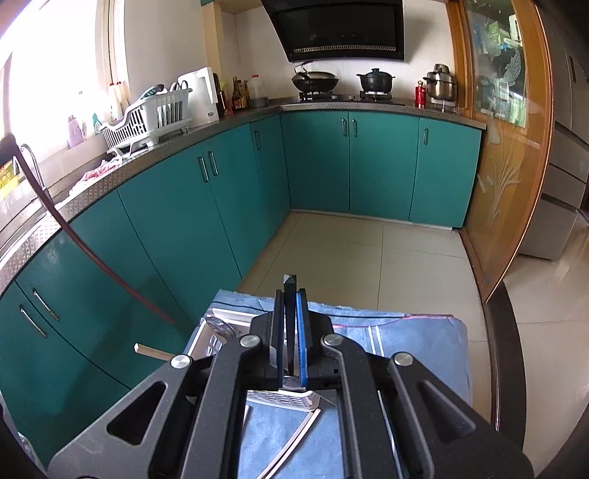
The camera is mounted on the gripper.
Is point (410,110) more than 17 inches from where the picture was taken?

Yes.

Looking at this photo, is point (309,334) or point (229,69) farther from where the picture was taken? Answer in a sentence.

Point (229,69) lies farther out.

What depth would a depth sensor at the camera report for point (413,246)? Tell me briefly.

Close to 48.9 inches.

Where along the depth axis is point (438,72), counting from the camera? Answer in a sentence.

That's 38.0 inches.

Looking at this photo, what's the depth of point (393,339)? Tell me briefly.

Looks like 13.2 inches.

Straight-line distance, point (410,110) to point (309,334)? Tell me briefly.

Around 51.9 inches, point to point.

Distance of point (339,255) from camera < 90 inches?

Yes.

